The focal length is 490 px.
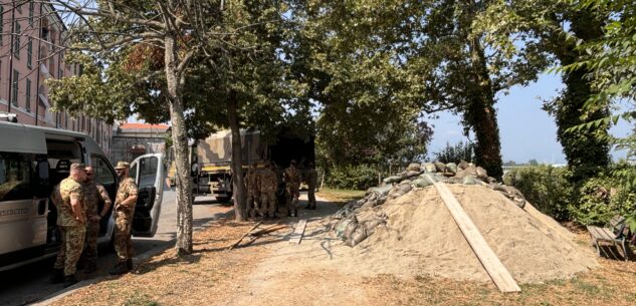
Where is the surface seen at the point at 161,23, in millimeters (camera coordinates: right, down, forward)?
(-3006, -2486, 9336)

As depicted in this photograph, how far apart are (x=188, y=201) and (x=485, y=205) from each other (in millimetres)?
5387

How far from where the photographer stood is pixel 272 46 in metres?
12.4

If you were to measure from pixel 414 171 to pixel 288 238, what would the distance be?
3.70 metres

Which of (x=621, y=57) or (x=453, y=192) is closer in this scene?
(x=621, y=57)

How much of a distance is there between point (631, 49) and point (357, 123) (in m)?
11.9

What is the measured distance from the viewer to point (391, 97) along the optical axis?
14.0 metres

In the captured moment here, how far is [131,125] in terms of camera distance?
241 feet

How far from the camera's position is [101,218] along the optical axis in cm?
788

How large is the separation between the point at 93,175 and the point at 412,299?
567 centimetres

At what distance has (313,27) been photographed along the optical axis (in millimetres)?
12703

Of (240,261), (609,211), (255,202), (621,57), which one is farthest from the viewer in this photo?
(255,202)

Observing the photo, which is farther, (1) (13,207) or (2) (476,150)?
(2) (476,150)

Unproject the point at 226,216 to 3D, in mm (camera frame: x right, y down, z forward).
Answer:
(-2914, 2018, 15516)

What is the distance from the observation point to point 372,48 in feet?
50.0

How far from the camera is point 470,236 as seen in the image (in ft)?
25.4

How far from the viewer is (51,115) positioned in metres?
35.8

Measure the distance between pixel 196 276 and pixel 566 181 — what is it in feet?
31.6

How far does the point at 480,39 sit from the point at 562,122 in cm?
306

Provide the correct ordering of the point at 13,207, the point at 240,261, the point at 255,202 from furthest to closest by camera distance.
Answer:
the point at 255,202 > the point at 240,261 > the point at 13,207

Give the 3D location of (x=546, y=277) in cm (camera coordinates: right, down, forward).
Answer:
(325, 177, 693)

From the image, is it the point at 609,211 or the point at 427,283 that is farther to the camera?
the point at 609,211

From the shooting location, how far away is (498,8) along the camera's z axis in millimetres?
10852
